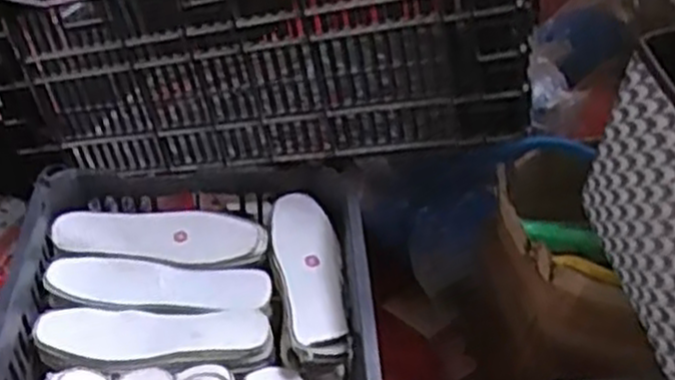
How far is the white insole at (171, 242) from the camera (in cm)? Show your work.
Opposite edges: (50, 237), (267, 237)
Actual span ≈ 23.4 cm
Apparent span = 267 - 50 = 217 px
Focal length ≈ 790 px
Depth = focal length * actual span / apparent span = 790 * 23.4 / 217 = 85.2 cm
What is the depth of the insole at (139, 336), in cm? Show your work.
Opposite edges: (33, 337), (273, 342)
Actual span ≈ 23.5 cm
Apparent span = sqrt((273 - 33)^2 + (342 - 337)^2) = 240 px
Depth = focal length * actual span / apparent span = 790 * 23.5 / 240 = 77.4 cm
